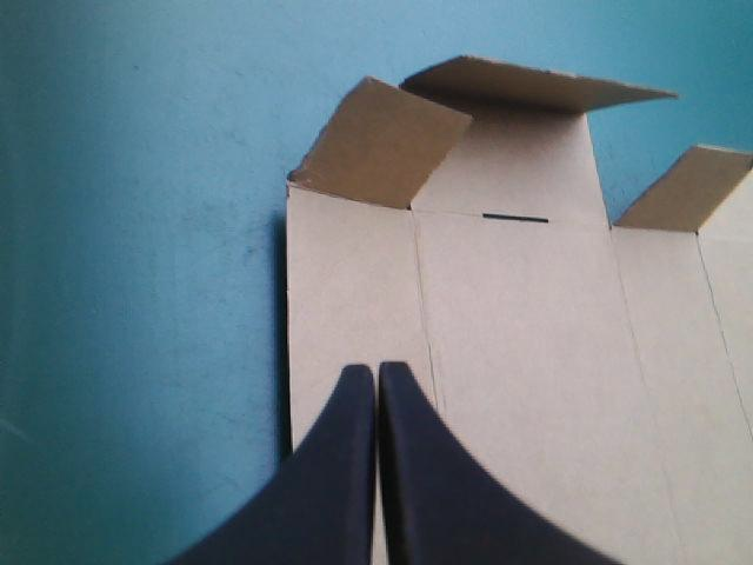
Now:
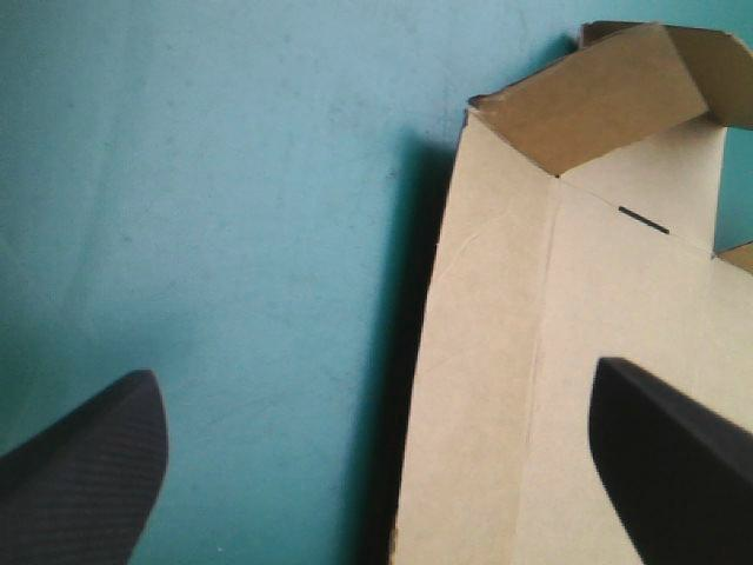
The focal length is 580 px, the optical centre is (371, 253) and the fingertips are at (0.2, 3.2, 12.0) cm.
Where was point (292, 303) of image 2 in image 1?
[180, 370]
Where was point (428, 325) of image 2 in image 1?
[294, 357]
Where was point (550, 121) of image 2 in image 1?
[357, 170]
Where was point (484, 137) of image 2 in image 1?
[311, 200]
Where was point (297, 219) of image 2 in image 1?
[171, 308]
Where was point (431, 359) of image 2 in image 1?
[304, 383]
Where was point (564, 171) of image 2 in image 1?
[409, 202]
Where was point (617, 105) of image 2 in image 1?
[396, 141]
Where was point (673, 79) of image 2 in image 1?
[420, 108]
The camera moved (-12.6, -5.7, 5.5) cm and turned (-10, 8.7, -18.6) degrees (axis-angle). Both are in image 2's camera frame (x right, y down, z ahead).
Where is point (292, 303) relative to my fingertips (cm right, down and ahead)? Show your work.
Match in image 1: (180, 370)
Lens distortion: small
With the camera's turn undone = (180, 370) rotated by (10, -8.7, 18.6) degrees = (67, 188)
Parallax in x = 67 - 292 = -225 px
Pixels from centre = 67 - 371 = -304 px
Depth = (focal length * move right - pixels from centre * move ahead) / parallax = (580 * (-12.6) - (-304) * 5.5) / (-225) = (-7308 - (-1672)) / (-225) = -5636 / (-225) = 25.0 cm
Right of the camera = (x - centre x) * depth / focal length = (292 - 371) * 25.0 / 580 = -3.4 cm
Down from the camera = (y - centre y) * depth / focal length = (303 - 253) * 25.0 / 580 = 2.2 cm
From the fingertips = (right, down, depth) - fingertips = (-3.4, 2.2, 25.0) - (0.2, 3.2, 12.0) = (-3.6, -1.0, 13.0) cm
Is that point where the fingertips would close? no
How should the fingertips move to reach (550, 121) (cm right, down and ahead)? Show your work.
Match in image 1: (357, 170)
Lens distortion: small
With the camera's turn undone = (357, 170) rotated by (10, -8.7, 18.6) degrees = (313, 48)
Parallax in x = 313 - 550 = -237 px
Pixels from centre = 313 - 371 = -58 px
Depth = (focal length * move right - pixels from centre * move ahead) / parallax = (580 * (-12.6) - (-58) * 5.5) / (-237) = (-7308 - (-319)) / (-237) = -6989 / (-237) = 29.5 cm
Right of the camera = (x - centre x) * depth / focal length = (550 - 371) * 29.5 / 580 = 9.1 cm
Down from the camera = (y - centre y) * depth / focal length = (121 - 253) * 29.5 / 580 = -6.7 cm
From the fingertips = (right, down, depth) - fingertips = (9.1, -6.7, 29.5) - (0.2, 3.2, 12.0) = (8.9, -9.9, 17.5) cm
Is that point where the fingertips would close? no
